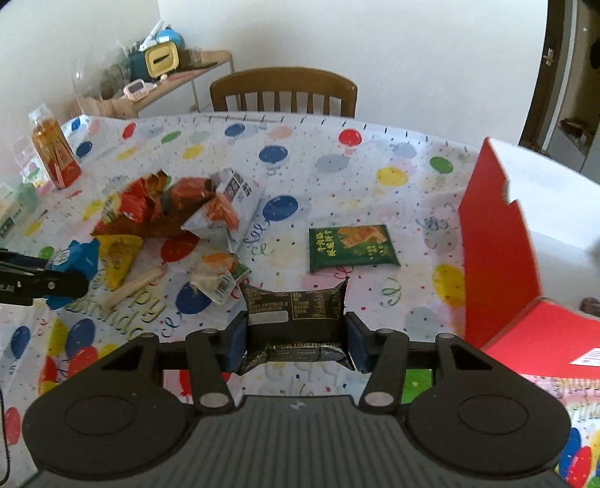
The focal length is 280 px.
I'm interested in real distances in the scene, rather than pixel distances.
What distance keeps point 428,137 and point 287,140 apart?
249mm

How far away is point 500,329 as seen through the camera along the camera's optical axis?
145 mm

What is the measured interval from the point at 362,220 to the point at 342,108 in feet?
1.749

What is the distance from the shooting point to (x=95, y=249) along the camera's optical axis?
17.8 centimetres

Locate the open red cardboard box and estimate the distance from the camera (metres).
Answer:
(495, 248), 0.185 metres

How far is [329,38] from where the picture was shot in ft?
2.733

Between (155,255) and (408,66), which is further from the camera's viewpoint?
(408,66)

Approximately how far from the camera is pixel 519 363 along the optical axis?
6.21 inches

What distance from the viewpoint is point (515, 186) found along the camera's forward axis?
0.821 feet

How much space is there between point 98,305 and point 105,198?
0.209 meters

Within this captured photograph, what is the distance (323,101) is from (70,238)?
2.352 ft

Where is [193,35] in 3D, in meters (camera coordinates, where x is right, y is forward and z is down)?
(-0.460, 0.905, -0.955)

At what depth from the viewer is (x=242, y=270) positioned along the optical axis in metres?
0.245

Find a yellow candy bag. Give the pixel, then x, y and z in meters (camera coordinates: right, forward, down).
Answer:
(118, 257), at (-0.193, 0.260, 0.007)

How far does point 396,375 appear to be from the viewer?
65 mm

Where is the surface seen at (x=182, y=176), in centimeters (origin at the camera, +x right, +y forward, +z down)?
(-17.2, 38.5, -11.2)

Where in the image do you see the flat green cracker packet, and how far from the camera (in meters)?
[353,248], 0.262 meters

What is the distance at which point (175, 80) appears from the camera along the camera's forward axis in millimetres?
767

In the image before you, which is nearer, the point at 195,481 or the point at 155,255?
the point at 195,481
